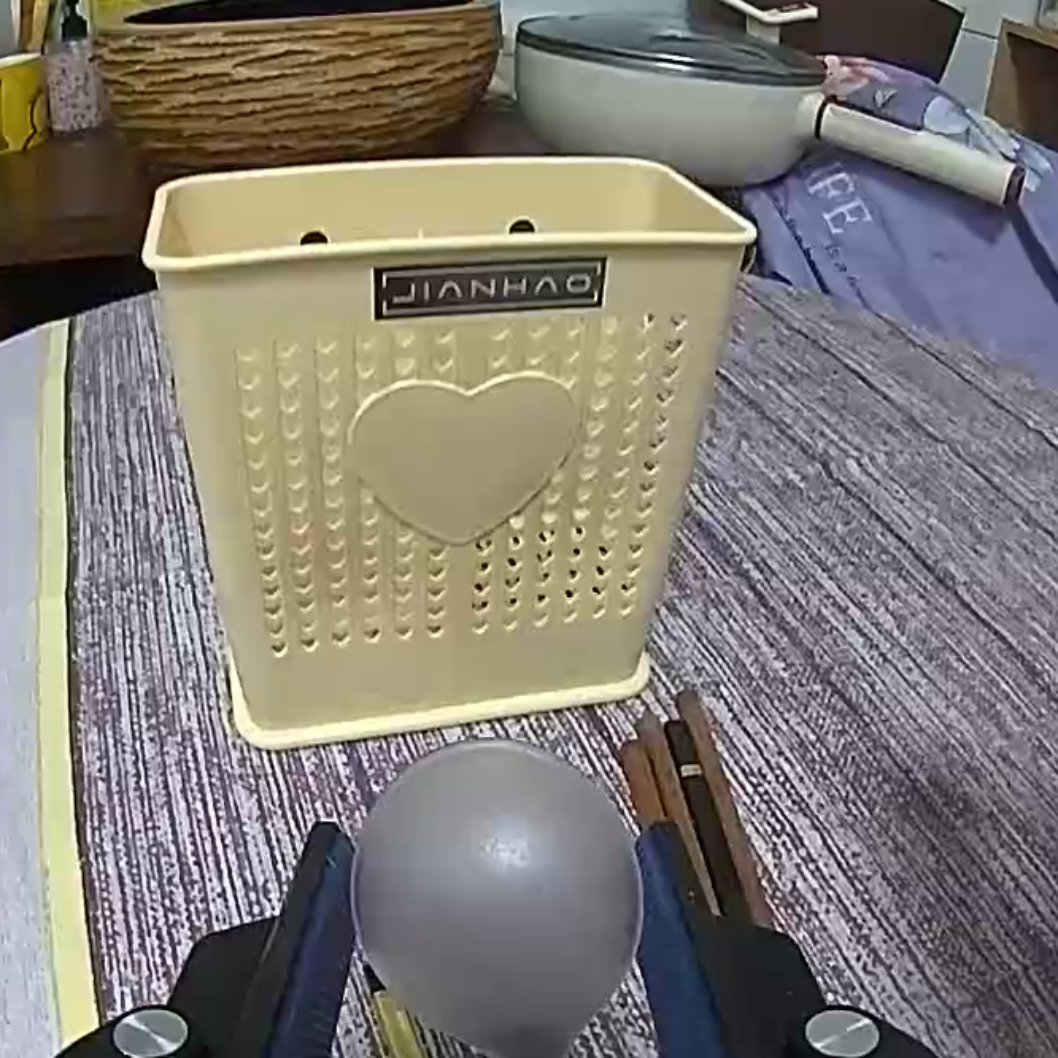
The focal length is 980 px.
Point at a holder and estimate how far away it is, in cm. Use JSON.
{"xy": [434, 437], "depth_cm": 23.4}
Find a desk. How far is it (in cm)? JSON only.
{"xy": [890, 558], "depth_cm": 38.2}
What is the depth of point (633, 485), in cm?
26.1
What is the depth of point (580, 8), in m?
1.030
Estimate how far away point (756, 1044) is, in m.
0.079
